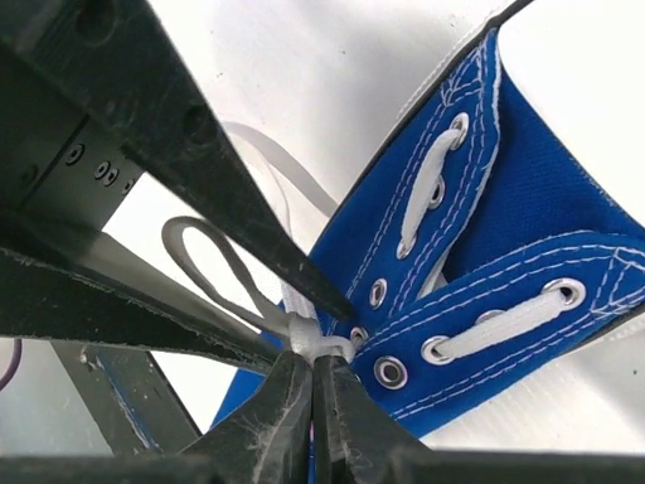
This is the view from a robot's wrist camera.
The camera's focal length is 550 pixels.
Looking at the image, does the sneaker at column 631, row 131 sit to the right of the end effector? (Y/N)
Y
